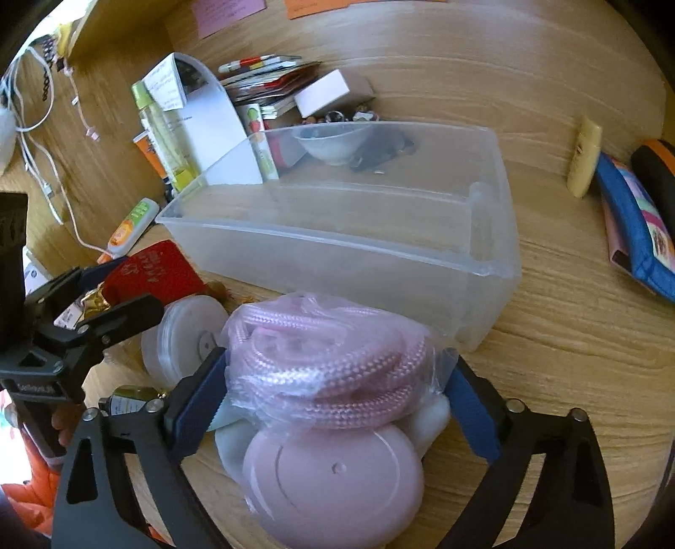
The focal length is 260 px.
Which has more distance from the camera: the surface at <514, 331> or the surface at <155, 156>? the surface at <155, 156>
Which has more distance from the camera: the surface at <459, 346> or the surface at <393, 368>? the surface at <459, 346>
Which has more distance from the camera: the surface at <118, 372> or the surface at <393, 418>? the surface at <118, 372>
